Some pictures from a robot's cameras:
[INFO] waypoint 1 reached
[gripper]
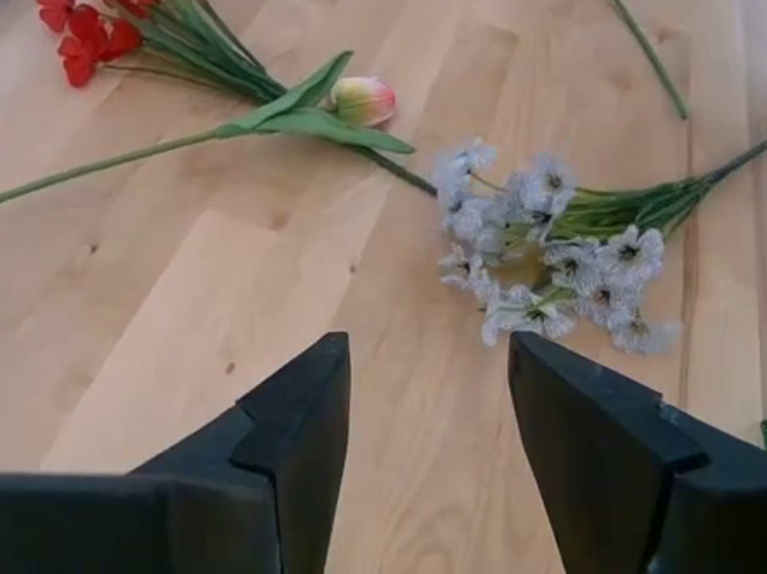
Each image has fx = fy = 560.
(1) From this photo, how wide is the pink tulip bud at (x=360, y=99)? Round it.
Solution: 3 cm
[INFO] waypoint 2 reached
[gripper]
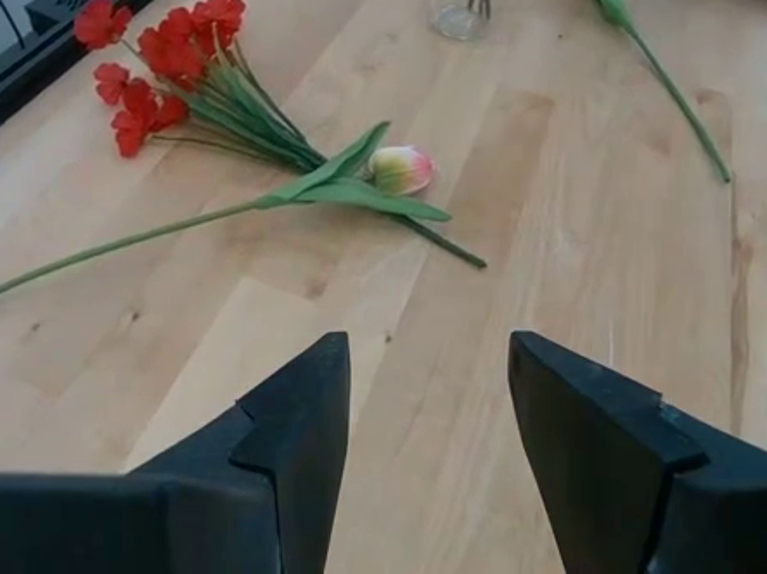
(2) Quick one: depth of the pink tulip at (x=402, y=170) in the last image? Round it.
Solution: 35 cm
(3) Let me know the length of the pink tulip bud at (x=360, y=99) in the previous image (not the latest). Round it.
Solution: 4 cm
